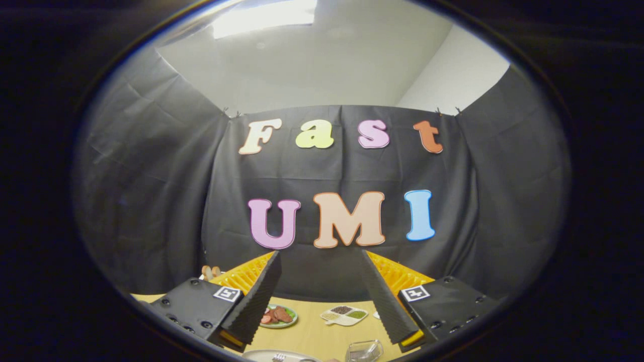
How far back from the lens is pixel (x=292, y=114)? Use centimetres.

117.9

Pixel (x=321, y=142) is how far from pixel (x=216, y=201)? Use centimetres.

84.1

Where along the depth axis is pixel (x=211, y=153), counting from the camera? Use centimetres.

102.4

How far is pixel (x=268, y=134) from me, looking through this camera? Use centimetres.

110.2

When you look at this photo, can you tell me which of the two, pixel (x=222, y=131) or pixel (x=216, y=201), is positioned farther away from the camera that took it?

pixel (x=222, y=131)

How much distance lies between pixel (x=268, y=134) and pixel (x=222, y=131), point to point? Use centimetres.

50.2

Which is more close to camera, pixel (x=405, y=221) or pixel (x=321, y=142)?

pixel (x=405, y=221)

